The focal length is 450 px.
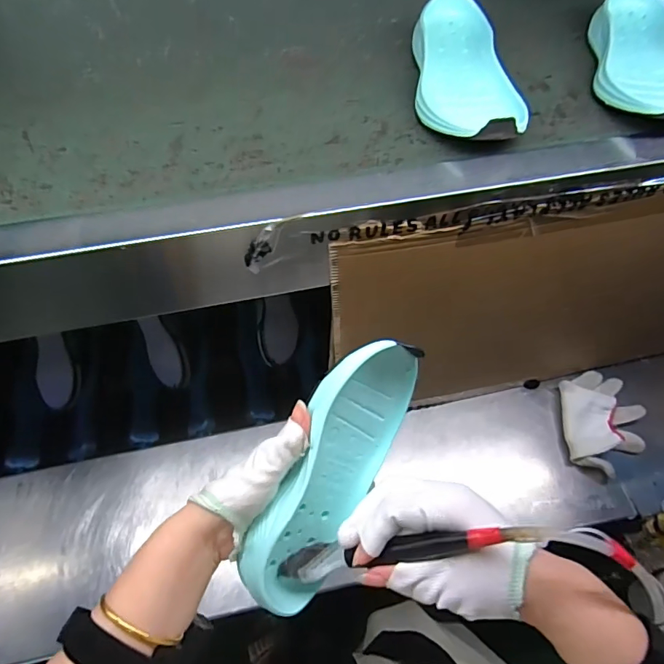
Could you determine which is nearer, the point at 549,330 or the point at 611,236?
the point at 611,236

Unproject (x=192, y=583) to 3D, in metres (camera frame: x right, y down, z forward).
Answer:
(-0.097, 0.174, 0.315)

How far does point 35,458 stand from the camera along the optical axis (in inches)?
28.40

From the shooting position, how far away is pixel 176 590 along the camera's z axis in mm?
307

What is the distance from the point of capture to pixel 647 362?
74.3 cm

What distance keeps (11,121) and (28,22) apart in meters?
0.195

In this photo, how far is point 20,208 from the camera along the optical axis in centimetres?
36.1

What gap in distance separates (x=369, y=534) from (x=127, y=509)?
0.458 meters

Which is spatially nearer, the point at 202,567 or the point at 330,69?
the point at 202,567

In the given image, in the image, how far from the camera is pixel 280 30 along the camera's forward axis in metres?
0.511

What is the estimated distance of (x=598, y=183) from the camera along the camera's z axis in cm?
39.6

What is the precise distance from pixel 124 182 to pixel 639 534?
0.784 meters

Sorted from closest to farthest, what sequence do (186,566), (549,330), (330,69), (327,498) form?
1. (186,566)
2. (327,498)
3. (330,69)
4. (549,330)

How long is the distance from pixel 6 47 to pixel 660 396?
0.999 m

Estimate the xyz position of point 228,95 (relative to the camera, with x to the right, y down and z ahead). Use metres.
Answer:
(-0.102, -0.234, 0.445)

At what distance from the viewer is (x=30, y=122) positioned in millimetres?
419

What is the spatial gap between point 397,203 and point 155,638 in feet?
1.150

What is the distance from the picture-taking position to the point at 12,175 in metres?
0.379

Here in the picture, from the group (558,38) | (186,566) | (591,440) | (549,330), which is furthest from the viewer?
(549,330)

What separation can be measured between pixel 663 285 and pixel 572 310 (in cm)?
11.7

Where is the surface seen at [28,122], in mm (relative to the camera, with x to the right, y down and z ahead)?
(-283, -196, 420)

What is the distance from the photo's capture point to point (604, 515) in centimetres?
63.1

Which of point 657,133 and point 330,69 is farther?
point 330,69
